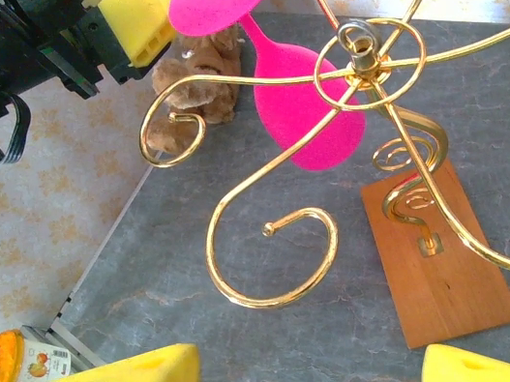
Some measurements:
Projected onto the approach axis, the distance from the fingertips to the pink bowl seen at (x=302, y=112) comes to 23.6cm.
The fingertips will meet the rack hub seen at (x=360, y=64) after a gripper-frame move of 2.4cm to the right, 6.0cm up and 13.4cm forward.
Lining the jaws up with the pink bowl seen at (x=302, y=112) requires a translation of 0.7cm to the left and 1.9cm up.
